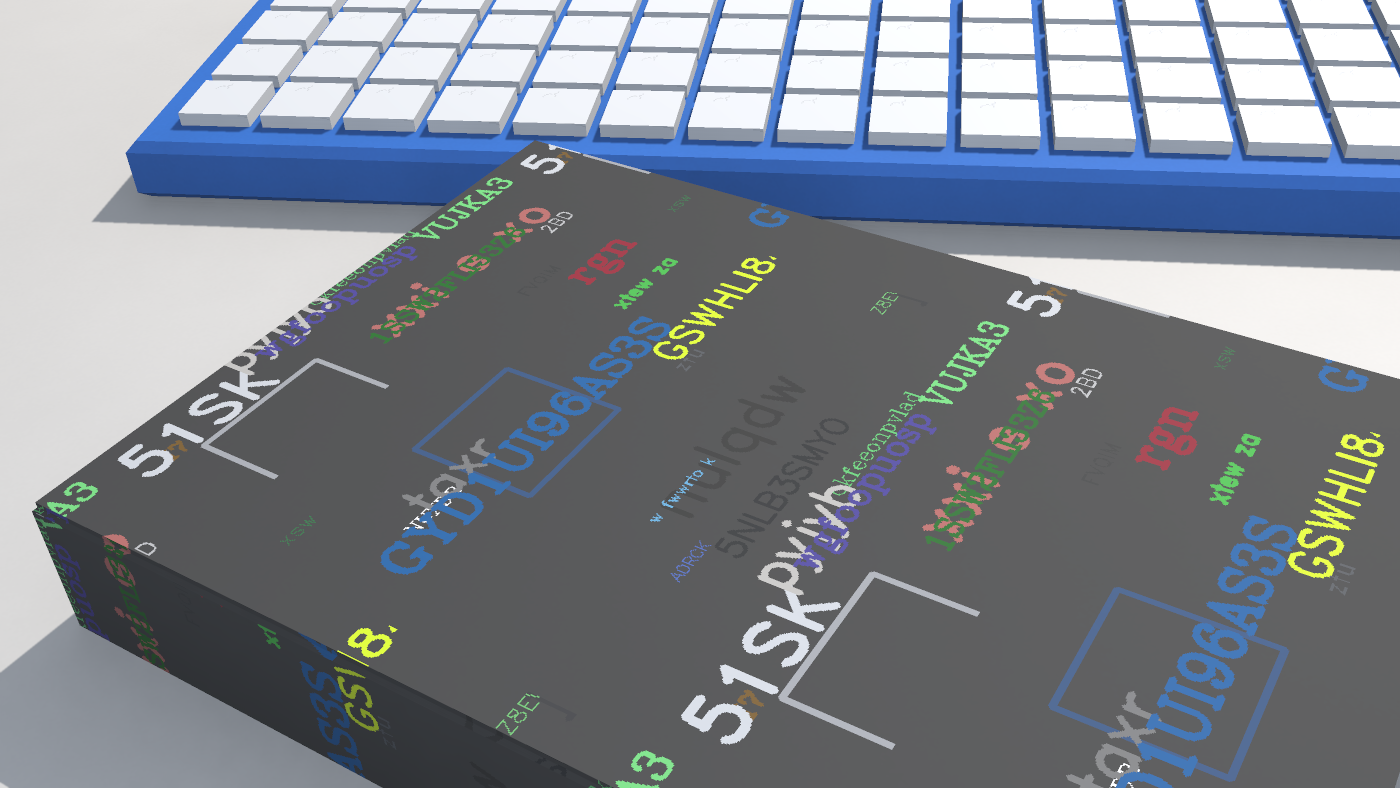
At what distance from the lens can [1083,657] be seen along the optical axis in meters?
0.19

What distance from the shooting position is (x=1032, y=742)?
0.597 feet

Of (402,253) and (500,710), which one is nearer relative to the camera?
(500,710)

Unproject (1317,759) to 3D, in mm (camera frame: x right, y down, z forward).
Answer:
(72, 42, 178)

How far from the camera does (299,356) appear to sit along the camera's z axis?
0.25 m

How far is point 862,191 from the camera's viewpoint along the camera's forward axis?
0.32m

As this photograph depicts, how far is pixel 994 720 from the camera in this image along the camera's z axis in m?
0.18

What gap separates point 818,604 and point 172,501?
9.6 cm

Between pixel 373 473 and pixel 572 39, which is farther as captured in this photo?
pixel 572 39

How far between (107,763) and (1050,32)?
251 millimetres

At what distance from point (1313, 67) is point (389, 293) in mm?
208

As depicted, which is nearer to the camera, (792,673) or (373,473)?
(792,673)

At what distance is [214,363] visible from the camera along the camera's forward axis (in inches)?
11.53

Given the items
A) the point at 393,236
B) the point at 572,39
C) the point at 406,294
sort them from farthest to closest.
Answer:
the point at 572,39
the point at 393,236
the point at 406,294

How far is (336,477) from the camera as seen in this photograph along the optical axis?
226 millimetres

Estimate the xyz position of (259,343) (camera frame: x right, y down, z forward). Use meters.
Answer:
(-0.073, -0.008, 0.254)

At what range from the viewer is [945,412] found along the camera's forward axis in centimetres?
23.1

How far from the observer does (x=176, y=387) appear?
0.29 m

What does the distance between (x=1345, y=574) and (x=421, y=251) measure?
0.16 meters

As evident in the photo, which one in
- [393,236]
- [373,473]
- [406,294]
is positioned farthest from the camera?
[393,236]

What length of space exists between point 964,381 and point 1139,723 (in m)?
0.07

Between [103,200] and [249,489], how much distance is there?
0.15m

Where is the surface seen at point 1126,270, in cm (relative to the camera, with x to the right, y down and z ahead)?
(8.5, -2.4, 30.4)
